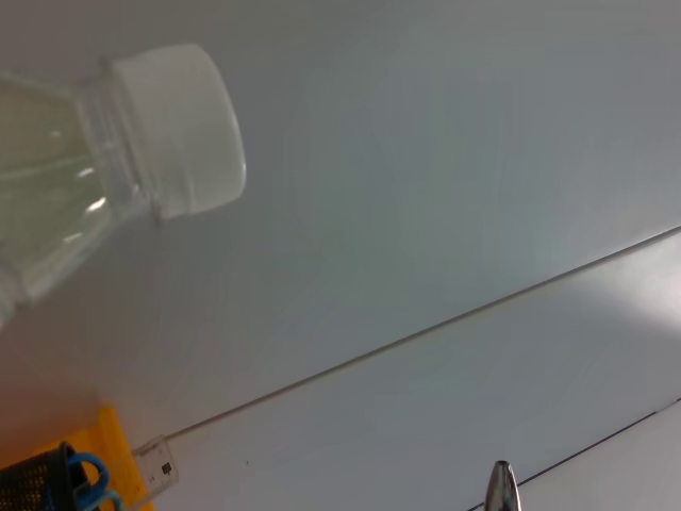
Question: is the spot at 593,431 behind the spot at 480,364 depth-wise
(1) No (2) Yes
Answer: (2)

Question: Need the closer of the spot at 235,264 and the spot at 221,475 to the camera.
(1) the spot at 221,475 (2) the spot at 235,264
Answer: (2)

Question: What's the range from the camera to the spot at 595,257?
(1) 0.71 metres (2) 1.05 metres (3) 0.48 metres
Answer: (1)

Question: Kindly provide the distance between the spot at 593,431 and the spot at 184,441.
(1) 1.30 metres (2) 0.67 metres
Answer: (2)

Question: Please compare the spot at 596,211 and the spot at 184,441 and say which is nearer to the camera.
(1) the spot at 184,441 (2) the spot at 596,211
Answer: (1)

